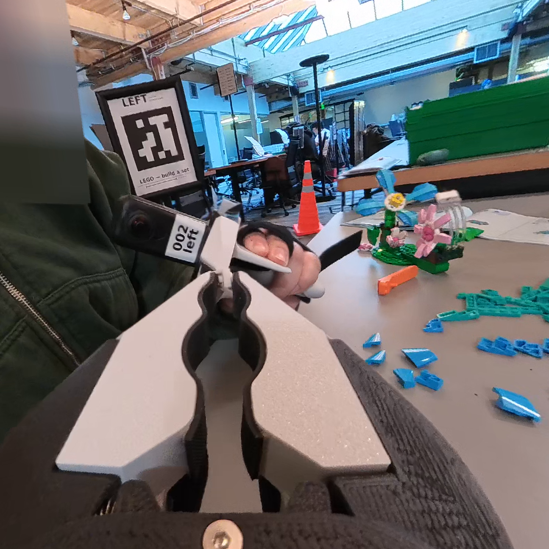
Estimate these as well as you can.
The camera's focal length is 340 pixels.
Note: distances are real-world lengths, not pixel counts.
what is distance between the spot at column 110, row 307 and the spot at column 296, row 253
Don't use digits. one hundred eighty-two millimetres
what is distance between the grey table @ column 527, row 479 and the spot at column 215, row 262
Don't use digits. one hundred ninety-three millimetres
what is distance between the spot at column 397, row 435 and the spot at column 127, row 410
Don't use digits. fifty-seven millimetres
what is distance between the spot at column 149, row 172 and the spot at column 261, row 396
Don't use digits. one thousand fifty-nine millimetres
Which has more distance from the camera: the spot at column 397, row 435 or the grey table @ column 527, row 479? the grey table @ column 527, row 479
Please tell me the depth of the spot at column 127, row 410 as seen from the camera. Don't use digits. sixty-nine millimetres
